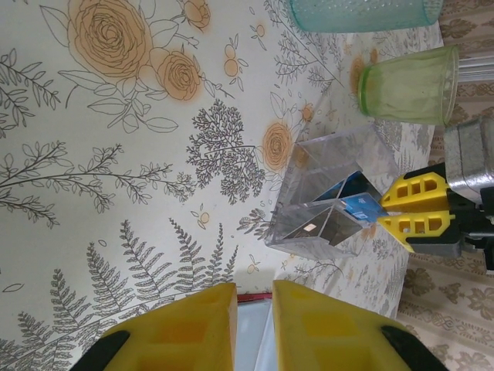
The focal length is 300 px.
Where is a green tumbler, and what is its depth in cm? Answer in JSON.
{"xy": [409, 85], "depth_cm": 31.7}
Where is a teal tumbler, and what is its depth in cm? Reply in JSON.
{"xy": [355, 11], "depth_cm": 20.4}
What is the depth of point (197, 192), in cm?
19.5
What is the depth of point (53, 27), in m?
0.124
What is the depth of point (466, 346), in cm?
64.7
